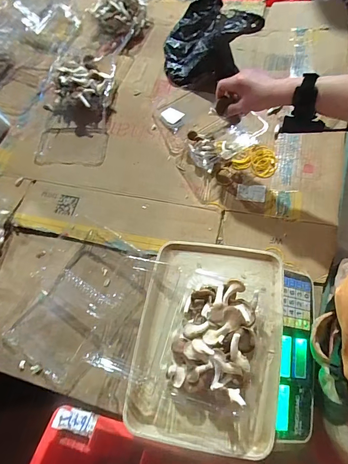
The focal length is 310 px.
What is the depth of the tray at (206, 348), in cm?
46.0
